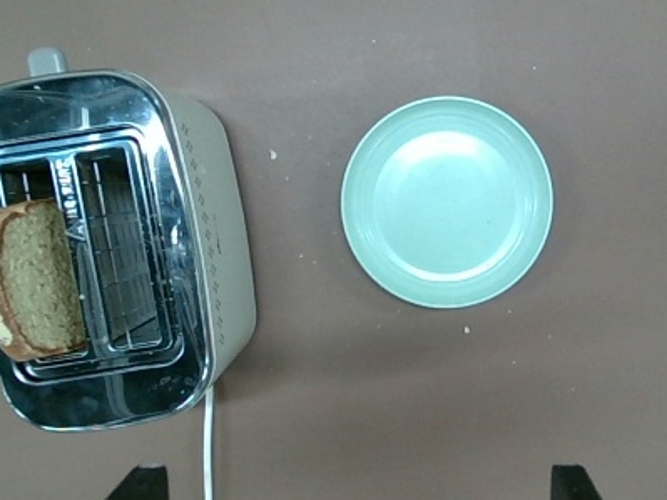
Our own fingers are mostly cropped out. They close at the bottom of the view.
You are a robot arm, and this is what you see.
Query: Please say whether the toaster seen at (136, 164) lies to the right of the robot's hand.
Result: No.
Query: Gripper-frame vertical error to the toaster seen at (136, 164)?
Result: 85 mm up.
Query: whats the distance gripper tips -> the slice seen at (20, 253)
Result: 350 mm.
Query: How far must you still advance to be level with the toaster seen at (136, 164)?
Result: 279 mm.
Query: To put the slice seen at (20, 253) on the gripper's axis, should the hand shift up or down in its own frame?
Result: Up.
